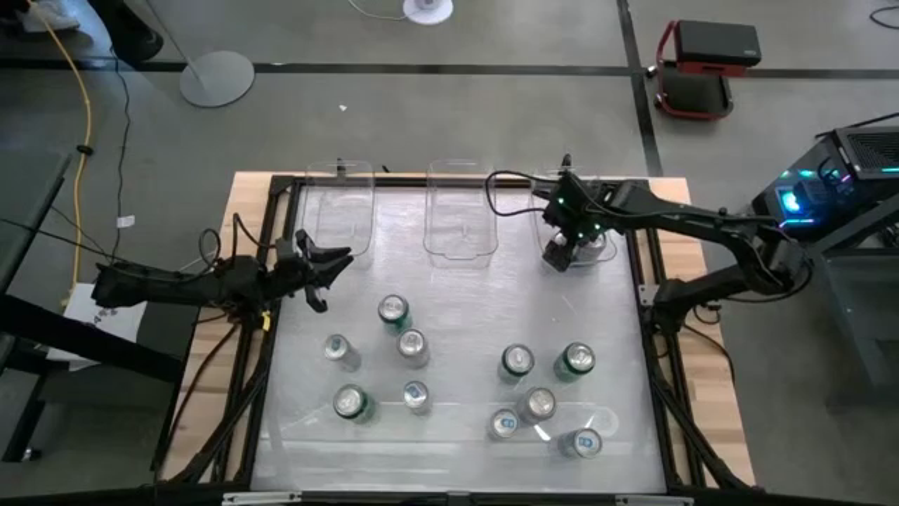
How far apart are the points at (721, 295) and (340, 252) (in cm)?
70.8
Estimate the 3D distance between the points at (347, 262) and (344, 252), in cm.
2.3
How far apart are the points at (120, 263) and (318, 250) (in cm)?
38.6
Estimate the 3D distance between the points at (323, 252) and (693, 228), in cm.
65.3
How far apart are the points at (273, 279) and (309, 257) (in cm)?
7.8
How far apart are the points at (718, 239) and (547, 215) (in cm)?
30.8
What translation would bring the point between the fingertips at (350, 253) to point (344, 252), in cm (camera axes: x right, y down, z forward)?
-1.2, -0.3, 0.3
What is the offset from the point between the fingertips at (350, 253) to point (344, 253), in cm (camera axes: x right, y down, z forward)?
-1.2, 0.0, 0.6
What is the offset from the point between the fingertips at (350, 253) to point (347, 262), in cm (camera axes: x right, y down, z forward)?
-0.4, 1.6, -0.8
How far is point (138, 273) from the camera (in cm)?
84.2
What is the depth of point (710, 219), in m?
0.695
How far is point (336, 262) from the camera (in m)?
0.857
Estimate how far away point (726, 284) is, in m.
0.767
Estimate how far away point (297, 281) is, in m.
0.846
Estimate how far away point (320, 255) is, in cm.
87.0
